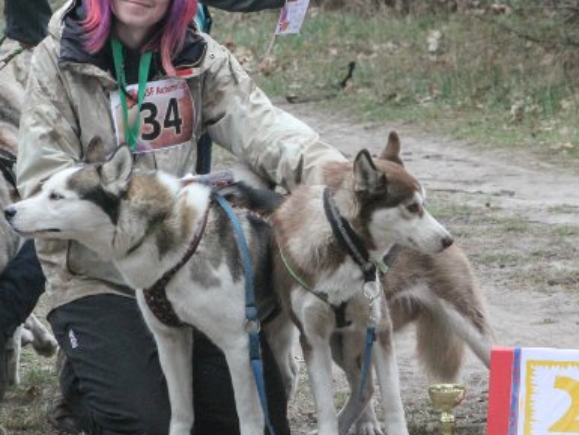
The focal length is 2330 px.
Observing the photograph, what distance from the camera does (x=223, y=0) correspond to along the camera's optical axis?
823 centimetres

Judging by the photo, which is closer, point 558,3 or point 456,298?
point 456,298

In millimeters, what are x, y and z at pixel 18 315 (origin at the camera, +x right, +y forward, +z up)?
(-986, 8501, -356)

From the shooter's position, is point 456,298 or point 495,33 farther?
point 495,33

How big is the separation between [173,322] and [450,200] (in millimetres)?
7495

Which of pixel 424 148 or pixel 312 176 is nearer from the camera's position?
pixel 312 176

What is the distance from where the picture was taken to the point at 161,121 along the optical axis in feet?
24.7

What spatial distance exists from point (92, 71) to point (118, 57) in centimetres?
12

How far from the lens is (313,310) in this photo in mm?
6918

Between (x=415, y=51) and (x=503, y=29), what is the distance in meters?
2.56

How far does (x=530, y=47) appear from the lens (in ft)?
70.2

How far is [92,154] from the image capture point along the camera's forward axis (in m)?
6.93

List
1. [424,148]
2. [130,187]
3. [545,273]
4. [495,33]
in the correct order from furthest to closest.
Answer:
[495,33]
[424,148]
[545,273]
[130,187]

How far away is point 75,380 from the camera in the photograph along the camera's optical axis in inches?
309

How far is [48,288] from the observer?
26.0 feet

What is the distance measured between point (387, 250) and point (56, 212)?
105 centimetres

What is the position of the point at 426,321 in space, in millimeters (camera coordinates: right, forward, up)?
(459, 7794, -348)

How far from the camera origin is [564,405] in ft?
21.8

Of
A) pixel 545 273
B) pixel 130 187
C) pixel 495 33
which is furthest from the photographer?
pixel 495 33

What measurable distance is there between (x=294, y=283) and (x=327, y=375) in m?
0.30

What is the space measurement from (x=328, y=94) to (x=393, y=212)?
14387 millimetres

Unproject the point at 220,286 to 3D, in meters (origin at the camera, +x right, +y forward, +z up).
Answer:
(-0.20, 6.84, -0.20)

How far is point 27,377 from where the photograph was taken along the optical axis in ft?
31.0
